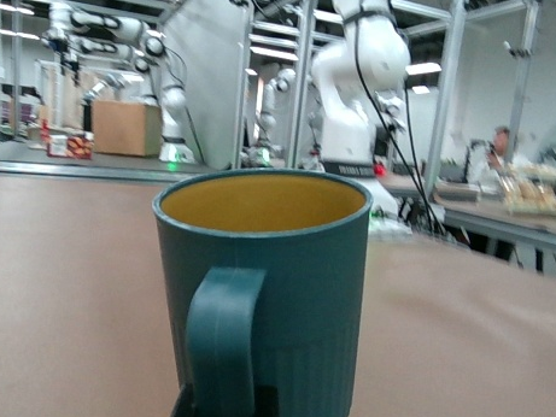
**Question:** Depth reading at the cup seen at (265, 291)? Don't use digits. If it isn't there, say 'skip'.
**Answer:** Fourteen centimetres.

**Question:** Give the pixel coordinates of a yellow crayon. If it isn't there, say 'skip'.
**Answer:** skip

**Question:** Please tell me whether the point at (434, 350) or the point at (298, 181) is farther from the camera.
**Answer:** The point at (434, 350).

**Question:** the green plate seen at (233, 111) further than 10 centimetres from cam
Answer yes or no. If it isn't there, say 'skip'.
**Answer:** skip

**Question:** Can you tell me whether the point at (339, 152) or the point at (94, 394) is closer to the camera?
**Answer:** The point at (94, 394).

